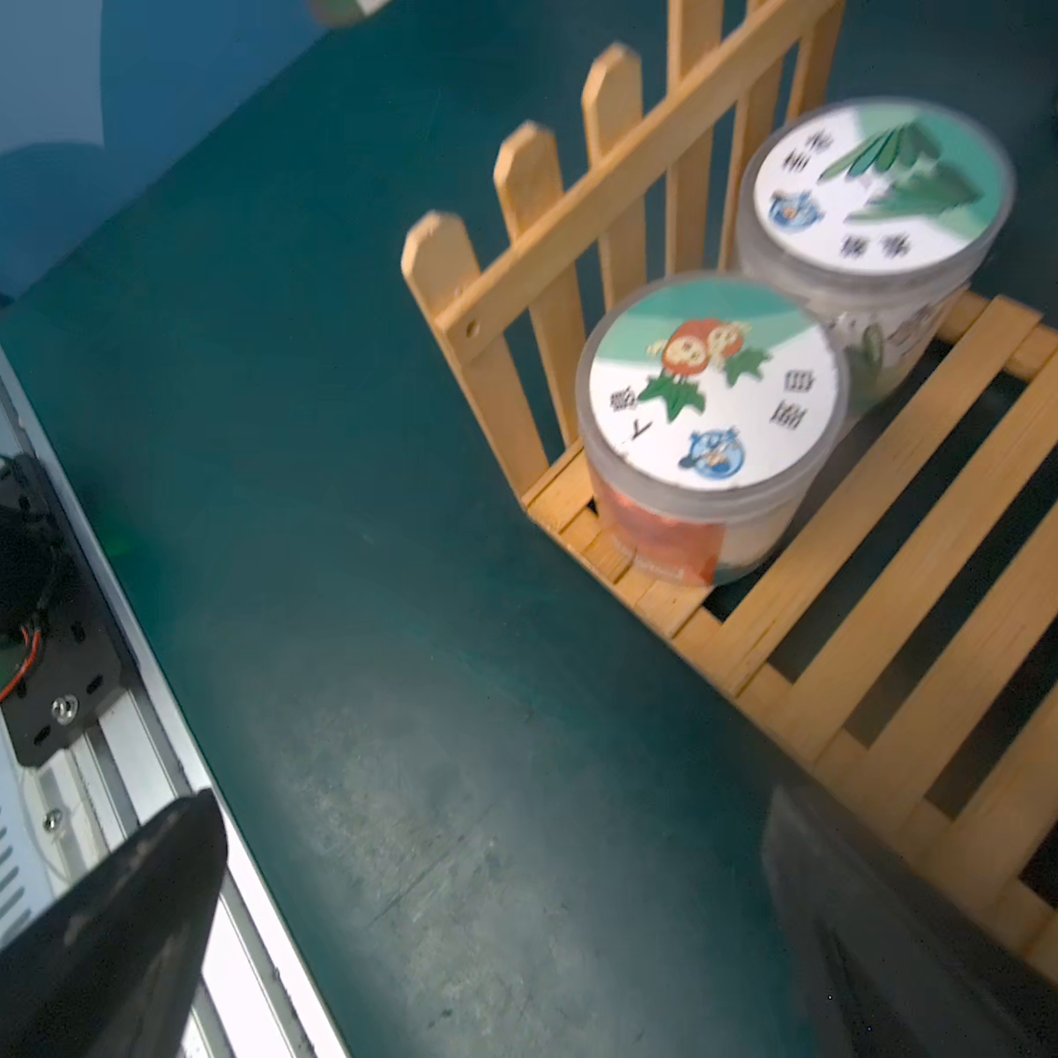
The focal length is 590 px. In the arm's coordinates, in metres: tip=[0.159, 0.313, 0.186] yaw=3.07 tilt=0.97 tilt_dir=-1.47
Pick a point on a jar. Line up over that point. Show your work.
Jar: at (712, 380)
Going straight down, the gripper lands at: (592, 836)
Offset right in the image: about 0.058 m
Offset up in the image: about 0.125 m
Image right, in the arm's axes = (cos(yaw), sin(yaw)) = (cos(3.07), sin(3.07)) = (-0.997, 0.072)
Image up, in the arm's axes = (-sin(yaw), cos(yaw)) = (-0.072, -0.997)
Move = offset right * image right + offset up * image up = 0.058 * (-0.997, 0.072) + 0.125 * (-0.072, -0.997) = (-0.067, -0.120) m
New position = tip + move = (0.159, 0.313) + (-0.067, -0.120) = (0.092, 0.193) m
Length of the move = sqrt((-0.067)^2 + (-0.120)^2) = 0.137 m
Lined up already (within 0.02 m)? 0.137 >= 0.02, so no
